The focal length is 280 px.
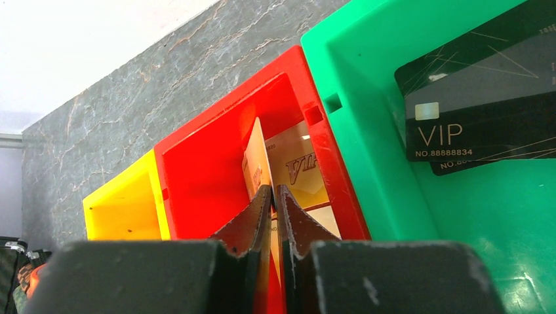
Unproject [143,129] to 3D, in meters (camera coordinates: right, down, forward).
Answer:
(-0.161, -0.034, 0.342)

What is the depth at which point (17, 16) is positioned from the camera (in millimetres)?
278

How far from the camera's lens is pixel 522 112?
125 mm

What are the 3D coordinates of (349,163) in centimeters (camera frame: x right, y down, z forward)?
(2.8, 0.2, 10.8)

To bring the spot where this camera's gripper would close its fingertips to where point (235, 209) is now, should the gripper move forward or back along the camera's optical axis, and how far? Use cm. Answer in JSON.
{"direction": "forward", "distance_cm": 5.9}

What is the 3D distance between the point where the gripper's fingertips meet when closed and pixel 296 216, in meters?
0.051

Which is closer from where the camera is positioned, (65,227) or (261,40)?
(261,40)

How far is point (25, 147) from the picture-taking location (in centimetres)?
63.1

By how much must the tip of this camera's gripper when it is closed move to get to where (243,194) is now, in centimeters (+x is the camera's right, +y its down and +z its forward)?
(-2.4, 1.1, 7.0)

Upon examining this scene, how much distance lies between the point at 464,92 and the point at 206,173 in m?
0.159

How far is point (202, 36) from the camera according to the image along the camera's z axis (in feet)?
0.937

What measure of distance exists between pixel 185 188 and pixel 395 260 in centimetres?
16.9

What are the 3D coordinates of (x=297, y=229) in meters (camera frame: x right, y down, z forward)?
(0.006, 0.022, 0.087)

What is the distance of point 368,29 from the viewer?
11.8 cm

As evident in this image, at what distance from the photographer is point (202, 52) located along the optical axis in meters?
0.284

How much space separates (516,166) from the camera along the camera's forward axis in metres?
0.137

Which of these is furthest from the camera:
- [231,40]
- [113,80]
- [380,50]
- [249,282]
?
[113,80]

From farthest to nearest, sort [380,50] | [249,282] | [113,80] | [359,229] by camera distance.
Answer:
[113,80] → [380,50] → [359,229] → [249,282]

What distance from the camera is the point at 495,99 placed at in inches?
5.15

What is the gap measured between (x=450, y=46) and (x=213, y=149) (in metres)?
0.148

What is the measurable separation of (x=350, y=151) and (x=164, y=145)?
12.6 centimetres

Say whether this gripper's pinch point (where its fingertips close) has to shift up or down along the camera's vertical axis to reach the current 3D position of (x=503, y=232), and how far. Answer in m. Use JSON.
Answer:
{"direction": "down", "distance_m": 0.020}

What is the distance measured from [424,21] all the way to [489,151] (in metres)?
0.068

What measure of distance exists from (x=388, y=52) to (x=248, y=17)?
15.5 cm

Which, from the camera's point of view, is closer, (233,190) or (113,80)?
(233,190)

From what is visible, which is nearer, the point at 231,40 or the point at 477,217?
the point at 477,217

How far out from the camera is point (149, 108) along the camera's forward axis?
336mm
